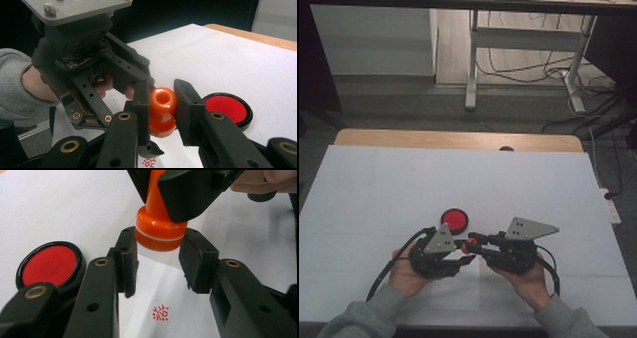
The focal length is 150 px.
Quick one: the orange stamp @ (161, 100) nearer the lens than the point at (204, 68)? Write 1 for yes and 0 for no. -> 1
How far is the point at (103, 87) from where the picture was taken in centimetres? -> 18.0cm, roughly.
Give an estimate of the distance between the point at (268, 91) and the orange stamp @ (161, 100). Give it in centimetres. -> About 24.7cm.
Find the depth of the point at (261, 42). Give it in centimetres. -> 42.3cm or so.
How much is the distance from the point at (91, 24) to the point at (28, 82) in centimetres? -> Looks like 11.2cm.
Give me the range from the camera to the point at (161, 55). Give it in centimetres. -> Somewhere near 40.7cm.
Tell me how far it is between the point at (161, 55) and the point at (204, 68). Give it in centimetres. -> Just about 12.3cm.
Distance from camera: which is greater, the point at (268, 91) or the point at (91, 24)? -> The point at (268, 91) is further away.
